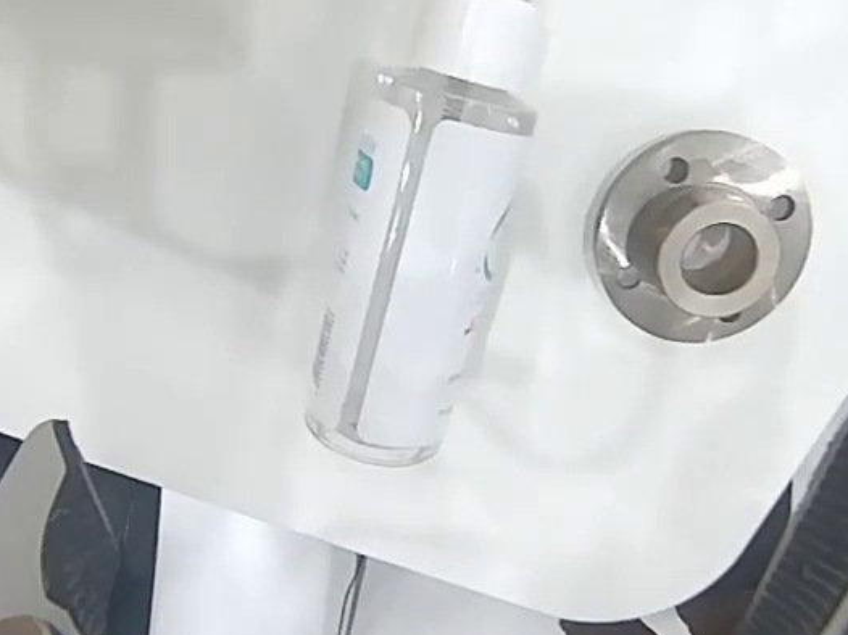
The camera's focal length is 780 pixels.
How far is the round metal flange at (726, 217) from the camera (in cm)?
20.0
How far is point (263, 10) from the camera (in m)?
0.194
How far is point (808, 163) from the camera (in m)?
0.199
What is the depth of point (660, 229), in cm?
19.3
